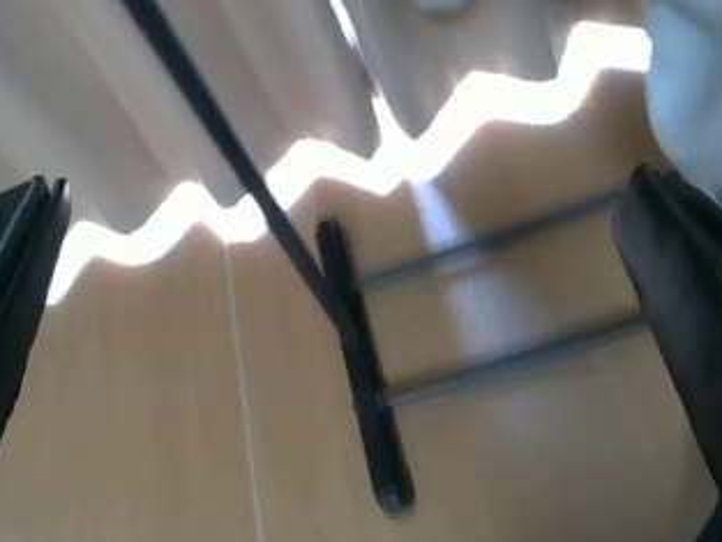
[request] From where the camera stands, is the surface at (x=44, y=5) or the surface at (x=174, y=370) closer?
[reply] the surface at (x=44, y=5)
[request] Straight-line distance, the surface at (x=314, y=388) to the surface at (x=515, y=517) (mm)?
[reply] about 274 millimeters
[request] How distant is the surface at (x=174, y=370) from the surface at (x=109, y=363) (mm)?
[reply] about 108 millimeters
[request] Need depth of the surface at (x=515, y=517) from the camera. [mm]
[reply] about 783 millimeters
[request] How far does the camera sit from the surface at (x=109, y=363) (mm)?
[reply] about 1039 millimeters
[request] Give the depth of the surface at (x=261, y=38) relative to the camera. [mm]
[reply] about 907 millimeters
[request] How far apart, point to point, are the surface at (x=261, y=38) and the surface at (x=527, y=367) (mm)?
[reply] about 497 millimeters
